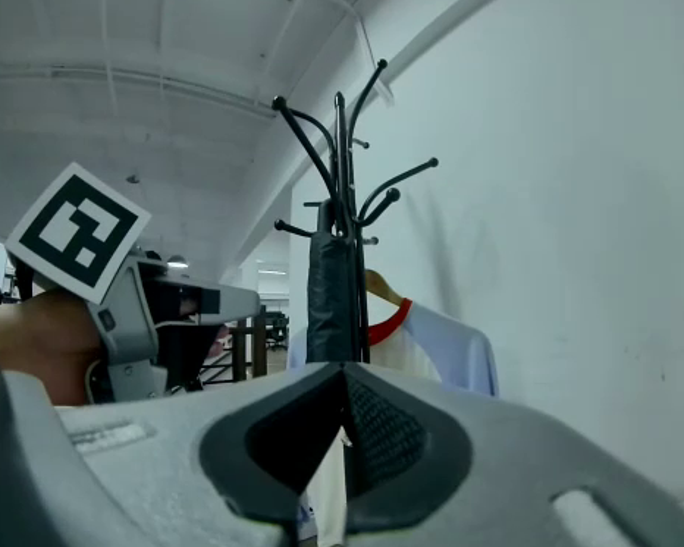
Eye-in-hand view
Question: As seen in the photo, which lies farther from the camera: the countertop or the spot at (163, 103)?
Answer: Can't see any countertop.

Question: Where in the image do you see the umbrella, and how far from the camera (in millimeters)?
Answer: (329, 299), 324 millimeters

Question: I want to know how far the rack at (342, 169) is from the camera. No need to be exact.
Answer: About 425 millimeters.

